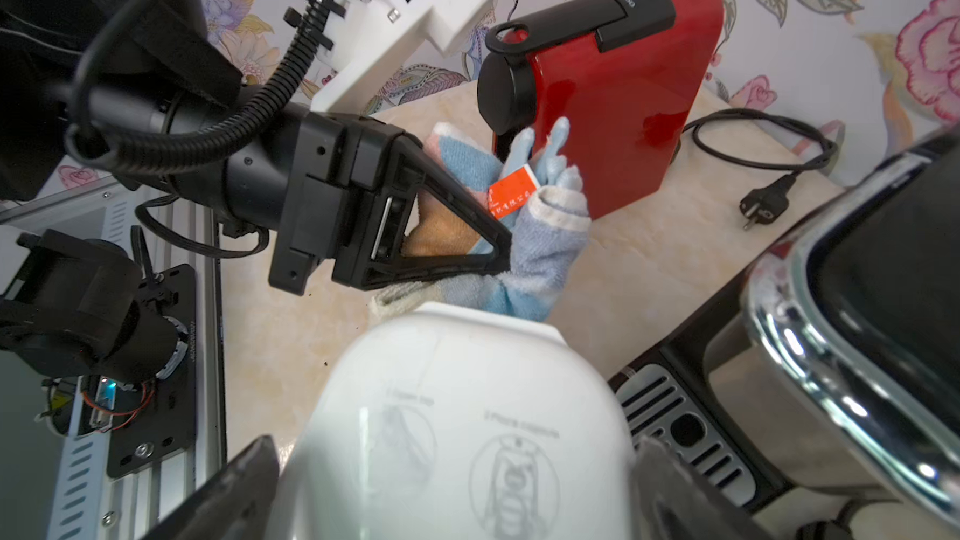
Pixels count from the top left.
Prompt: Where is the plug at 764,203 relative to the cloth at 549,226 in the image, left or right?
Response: Right.

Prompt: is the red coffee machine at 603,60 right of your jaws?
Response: Yes.

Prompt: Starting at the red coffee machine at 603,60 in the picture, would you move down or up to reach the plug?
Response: Down.

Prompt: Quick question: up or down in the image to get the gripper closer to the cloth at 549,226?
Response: Up.

